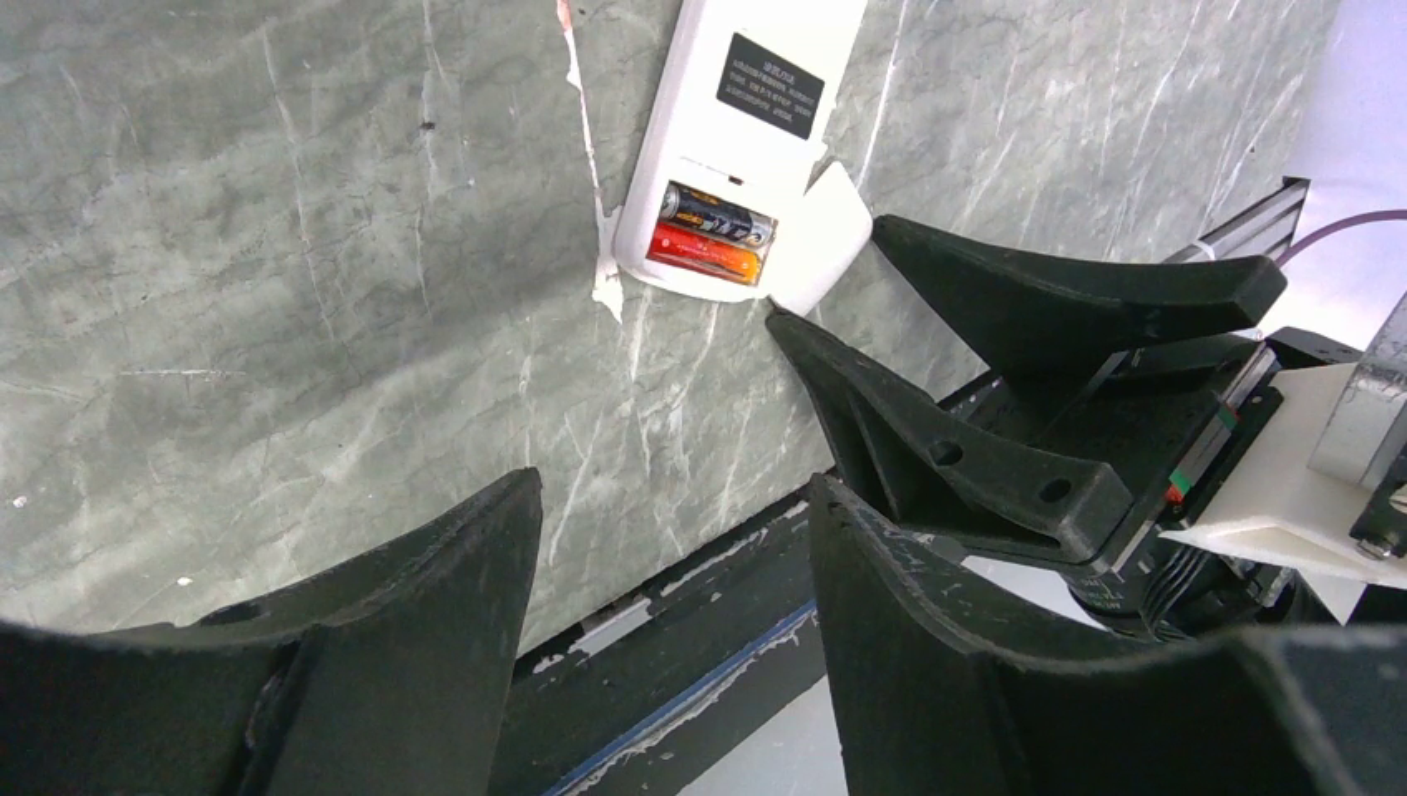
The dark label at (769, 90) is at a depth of 8 inches.
